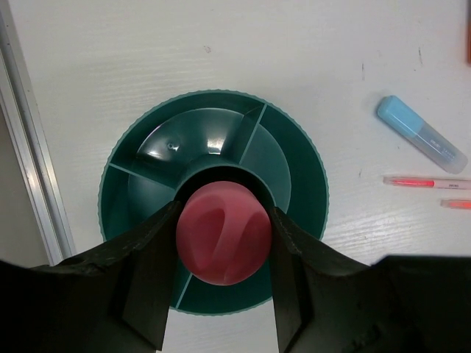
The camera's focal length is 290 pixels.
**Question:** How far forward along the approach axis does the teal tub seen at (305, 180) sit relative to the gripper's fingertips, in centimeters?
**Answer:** Still 5.6cm.

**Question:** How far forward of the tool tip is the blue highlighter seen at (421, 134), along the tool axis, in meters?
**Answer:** Approximately 0.136m.

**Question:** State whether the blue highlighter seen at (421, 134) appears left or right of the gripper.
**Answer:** Easy: right.

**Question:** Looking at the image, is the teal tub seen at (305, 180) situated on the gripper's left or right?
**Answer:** Right for the teal tub seen at (305, 180).

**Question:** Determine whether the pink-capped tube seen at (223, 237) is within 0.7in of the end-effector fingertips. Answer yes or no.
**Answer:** no

